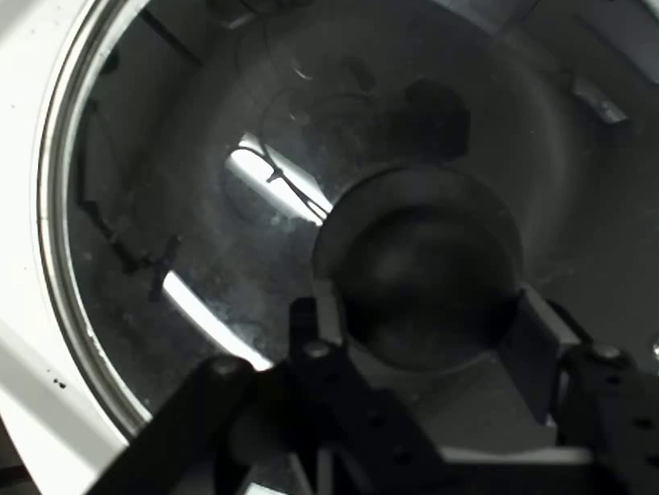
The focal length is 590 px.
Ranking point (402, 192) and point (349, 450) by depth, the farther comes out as point (402, 192).
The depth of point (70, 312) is 21.2cm.
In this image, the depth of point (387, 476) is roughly 8.4cm.
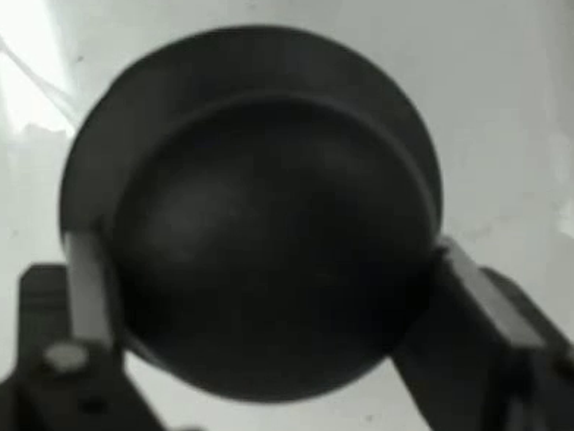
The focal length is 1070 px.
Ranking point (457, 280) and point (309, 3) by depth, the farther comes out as point (309, 3).
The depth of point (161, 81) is 16.7cm.
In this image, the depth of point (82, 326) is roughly 13.6cm.
